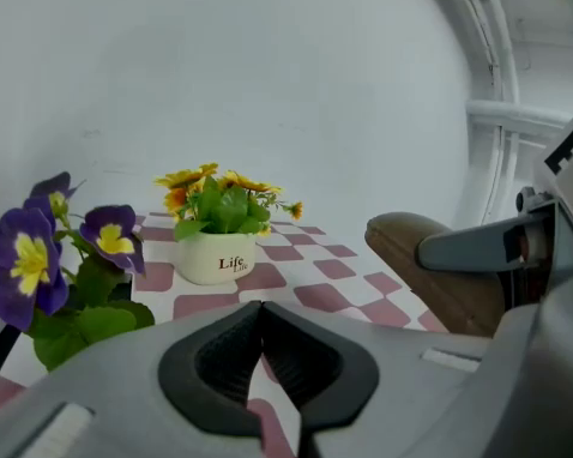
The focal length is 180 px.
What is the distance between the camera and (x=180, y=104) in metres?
0.347

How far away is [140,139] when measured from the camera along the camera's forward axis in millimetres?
332

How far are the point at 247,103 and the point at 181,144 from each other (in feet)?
0.701

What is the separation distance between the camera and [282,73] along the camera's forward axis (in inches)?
17.01

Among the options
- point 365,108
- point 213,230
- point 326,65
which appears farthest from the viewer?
point 365,108

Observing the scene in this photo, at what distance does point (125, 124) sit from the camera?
0.297 m

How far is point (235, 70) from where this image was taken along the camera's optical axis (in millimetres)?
372

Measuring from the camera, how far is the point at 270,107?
0.458 m

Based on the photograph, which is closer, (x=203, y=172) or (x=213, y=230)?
(x=203, y=172)

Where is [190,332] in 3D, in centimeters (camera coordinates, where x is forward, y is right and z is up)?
(6.7, -4.0, -4.6)

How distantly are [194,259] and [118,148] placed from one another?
0.393 m

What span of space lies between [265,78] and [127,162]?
0.445m

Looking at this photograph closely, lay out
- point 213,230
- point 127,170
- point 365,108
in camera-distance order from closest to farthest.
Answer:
1. point 213,230
2. point 127,170
3. point 365,108

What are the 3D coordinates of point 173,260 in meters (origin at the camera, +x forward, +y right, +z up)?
(0.256, -0.180, -0.054)

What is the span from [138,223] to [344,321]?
1.425 feet

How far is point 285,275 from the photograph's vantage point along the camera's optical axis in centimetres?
31.5

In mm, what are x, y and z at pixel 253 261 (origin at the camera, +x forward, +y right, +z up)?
(286, -52, -54)

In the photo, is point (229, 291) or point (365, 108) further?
point (365, 108)

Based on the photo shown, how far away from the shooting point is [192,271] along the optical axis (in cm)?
22.0

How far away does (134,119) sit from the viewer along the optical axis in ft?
1.002

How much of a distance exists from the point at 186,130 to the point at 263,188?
32.3 centimetres

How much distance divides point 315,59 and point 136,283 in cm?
74.9
